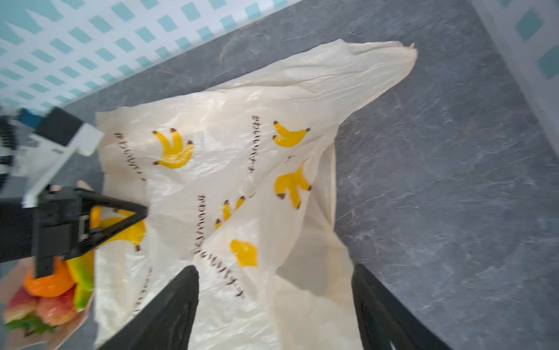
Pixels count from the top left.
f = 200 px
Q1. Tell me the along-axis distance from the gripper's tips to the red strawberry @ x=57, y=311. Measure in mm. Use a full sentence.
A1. Only counting the approach direction, the red strawberry @ x=57, y=311 is forward of the fingertip plane by 117 millimeters.

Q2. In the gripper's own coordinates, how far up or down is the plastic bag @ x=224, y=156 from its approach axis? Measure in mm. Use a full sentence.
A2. In gripper coordinates, the vertical correction needed to align with the plastic bag @ x=224, y=156 is 38 millimeters down.

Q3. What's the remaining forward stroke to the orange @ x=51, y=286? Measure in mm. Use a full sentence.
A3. Projected onto the approach axis, the distance from the fingertips to the orange @ x=51, y=286 comes to 128 millimeters.

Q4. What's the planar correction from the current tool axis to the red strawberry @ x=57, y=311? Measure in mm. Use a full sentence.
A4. Centering the claw on the red strawberry @ x=57, y=311 means moving it 333 millimeters left and 233 millimeters down.

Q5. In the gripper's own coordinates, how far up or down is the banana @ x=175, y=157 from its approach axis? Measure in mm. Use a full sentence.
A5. The gripper's vertical error to the banana @ x=175, y=157, expressed in its own frame, is 40 millimeters down.

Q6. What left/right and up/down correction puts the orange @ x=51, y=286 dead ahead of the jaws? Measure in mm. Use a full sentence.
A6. In the wrist camera view, aligning the jaws with the orange @ x=51, y=286 takes a move of 331 millimeters left and 192 millimeters down.

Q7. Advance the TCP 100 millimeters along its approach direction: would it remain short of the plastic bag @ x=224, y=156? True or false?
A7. true

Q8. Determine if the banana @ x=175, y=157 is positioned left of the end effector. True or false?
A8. true

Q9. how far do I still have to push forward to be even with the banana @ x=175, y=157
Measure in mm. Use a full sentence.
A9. Measured along the approach axis, the fingertips are short of the banana @ x=175, y=157 by 228 millimeters.

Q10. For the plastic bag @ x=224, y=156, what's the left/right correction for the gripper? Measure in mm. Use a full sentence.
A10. The left-right offset of the plastic bag @ x=224, y=156 with respect to the end effector is 78 millimeters left.

